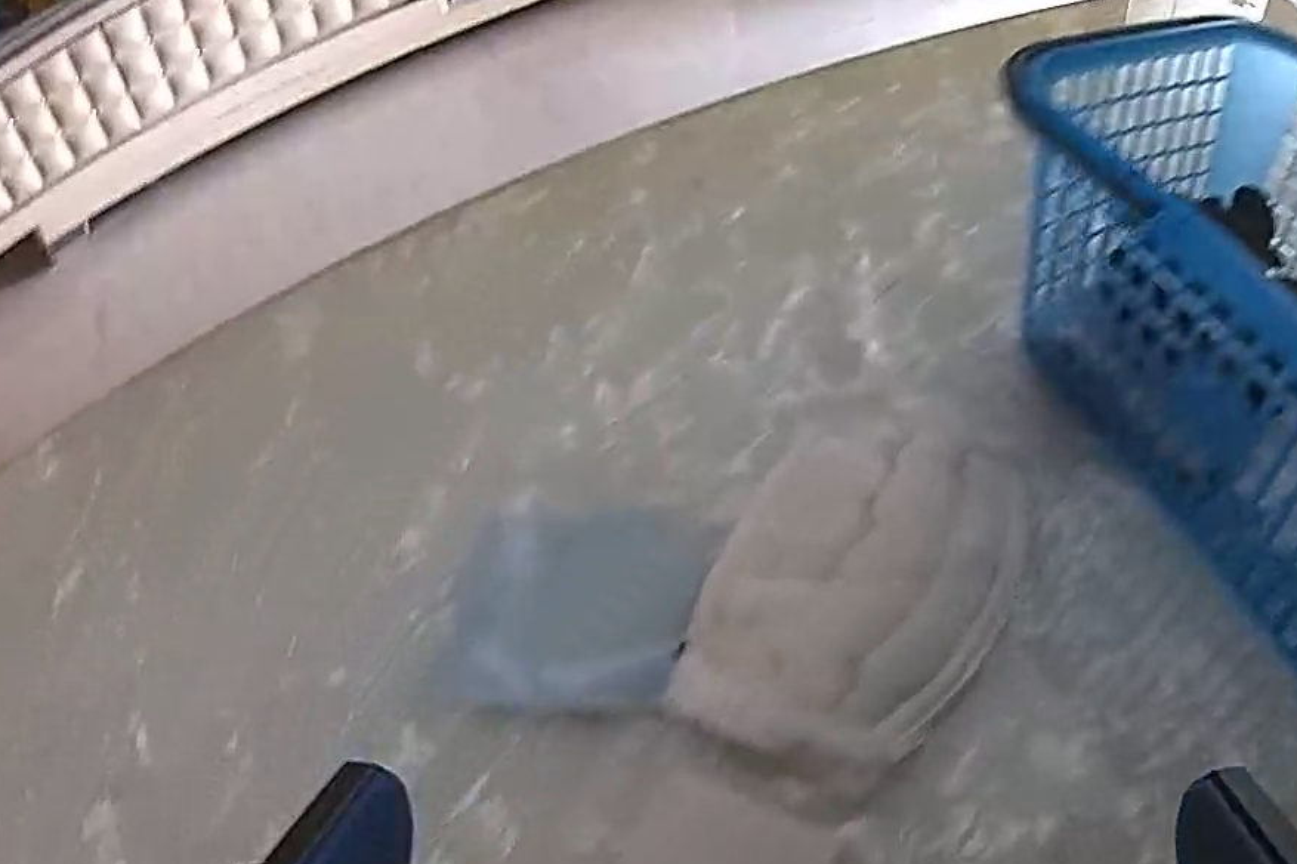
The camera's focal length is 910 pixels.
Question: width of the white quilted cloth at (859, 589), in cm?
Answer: 9.1 cm

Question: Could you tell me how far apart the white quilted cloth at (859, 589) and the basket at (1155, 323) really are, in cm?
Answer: 13.0 cm

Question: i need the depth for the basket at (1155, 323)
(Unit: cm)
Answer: 27.5 cm

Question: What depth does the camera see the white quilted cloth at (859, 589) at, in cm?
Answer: 28.0 cm

